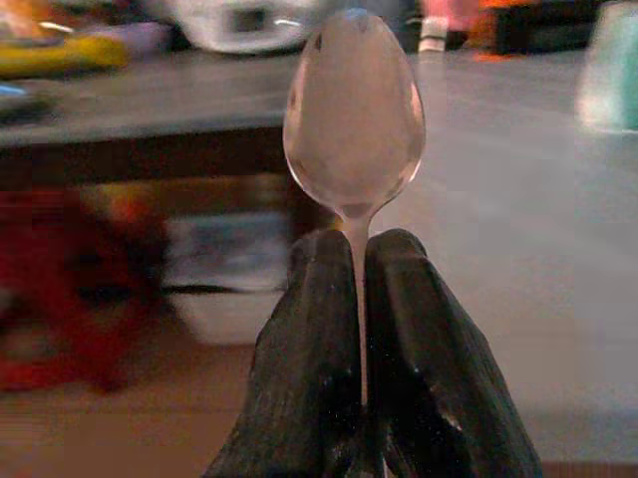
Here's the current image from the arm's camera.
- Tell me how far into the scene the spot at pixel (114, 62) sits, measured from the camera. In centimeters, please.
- Roughly 88.9cm from the viewpoint.
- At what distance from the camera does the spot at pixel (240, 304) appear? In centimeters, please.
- Roughly 100.5cm from the viewpoint.
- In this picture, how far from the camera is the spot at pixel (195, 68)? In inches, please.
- Around 35.7in.
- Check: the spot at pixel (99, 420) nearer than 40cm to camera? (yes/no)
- no
